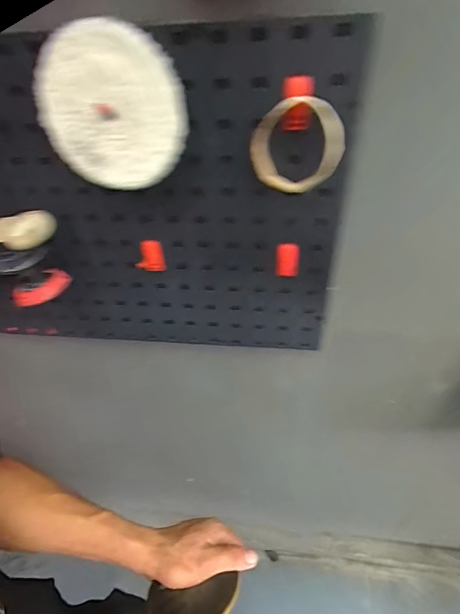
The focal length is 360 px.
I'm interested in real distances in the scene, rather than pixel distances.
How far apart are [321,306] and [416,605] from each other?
108.9cm

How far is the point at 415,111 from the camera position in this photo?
387 mm

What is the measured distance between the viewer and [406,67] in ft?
1.18

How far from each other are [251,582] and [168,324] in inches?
39.50

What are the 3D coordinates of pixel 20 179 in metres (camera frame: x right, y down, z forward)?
(-0.275, -0.167, 0.475)

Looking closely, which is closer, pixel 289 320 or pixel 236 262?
pixel 236 262

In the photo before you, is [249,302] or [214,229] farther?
[249,302]

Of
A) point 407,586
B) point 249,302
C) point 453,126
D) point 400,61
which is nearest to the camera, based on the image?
point 400,61

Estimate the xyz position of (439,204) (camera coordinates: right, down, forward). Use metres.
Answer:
(0.260, -0.127, 0.448)

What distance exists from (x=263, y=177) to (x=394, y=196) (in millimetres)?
167

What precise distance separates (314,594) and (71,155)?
1.34 meters

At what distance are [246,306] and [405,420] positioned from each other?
1.385ft

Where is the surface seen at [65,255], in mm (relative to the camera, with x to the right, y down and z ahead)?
(-244, -76, 538)

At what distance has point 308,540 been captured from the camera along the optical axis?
1146 mm

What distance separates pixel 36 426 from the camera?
2.854 feet

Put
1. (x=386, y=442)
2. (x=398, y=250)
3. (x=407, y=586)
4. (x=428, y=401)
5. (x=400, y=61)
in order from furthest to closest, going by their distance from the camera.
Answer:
(x=407, y=586) → (x=386, y=442) → (x=428, y=401) → (x=398, y=250) → (x=400, y=61)

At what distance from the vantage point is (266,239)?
48.8cm

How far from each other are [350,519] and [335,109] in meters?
1.14

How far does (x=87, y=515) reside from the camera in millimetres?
394

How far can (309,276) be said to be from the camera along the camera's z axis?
0.53 m

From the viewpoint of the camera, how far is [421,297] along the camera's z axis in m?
0.55

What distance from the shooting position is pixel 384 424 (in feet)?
2.44

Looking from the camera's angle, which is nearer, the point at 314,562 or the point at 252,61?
the point at 252,61
